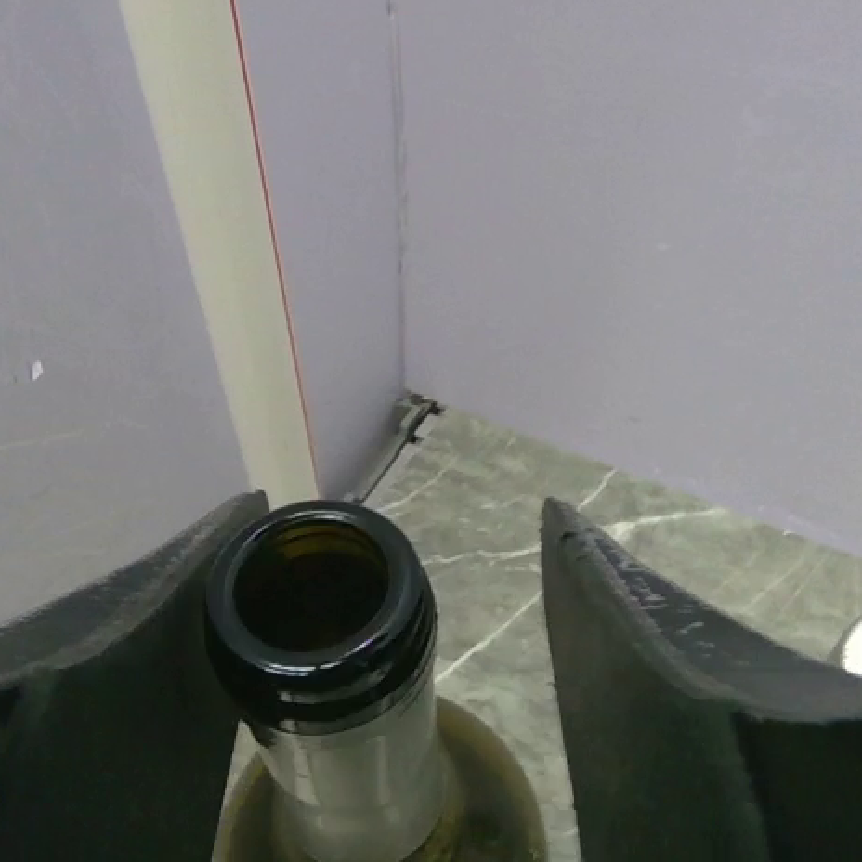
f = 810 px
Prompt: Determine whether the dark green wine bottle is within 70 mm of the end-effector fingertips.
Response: Yes

